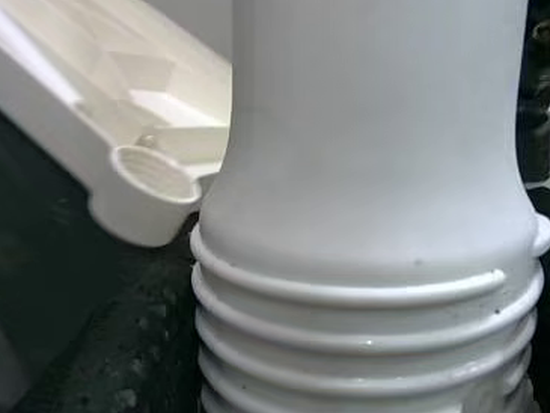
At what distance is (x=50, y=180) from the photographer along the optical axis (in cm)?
35.1

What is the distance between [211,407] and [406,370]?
2.7cm

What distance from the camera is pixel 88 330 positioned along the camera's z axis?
7.1 centimetres

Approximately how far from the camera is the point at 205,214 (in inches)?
3.00

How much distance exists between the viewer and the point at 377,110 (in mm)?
63

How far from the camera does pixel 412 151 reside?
64mm

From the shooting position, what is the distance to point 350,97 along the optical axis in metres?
0.063

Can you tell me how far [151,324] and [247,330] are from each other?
1.2 cm

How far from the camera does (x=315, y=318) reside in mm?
65

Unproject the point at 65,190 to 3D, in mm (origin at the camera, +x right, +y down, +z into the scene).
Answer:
(-117, -9, 350)

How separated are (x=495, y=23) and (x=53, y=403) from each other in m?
0.060

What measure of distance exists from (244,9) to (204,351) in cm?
4.2

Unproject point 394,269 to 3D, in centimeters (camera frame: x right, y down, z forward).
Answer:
(1.2, 0.7, 6.3)

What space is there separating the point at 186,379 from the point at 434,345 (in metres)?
0.031

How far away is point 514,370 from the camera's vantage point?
72mm

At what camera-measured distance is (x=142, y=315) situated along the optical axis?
0.073 m

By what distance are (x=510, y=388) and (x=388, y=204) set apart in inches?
1.10

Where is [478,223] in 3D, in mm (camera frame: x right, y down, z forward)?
(22, 2, 66)
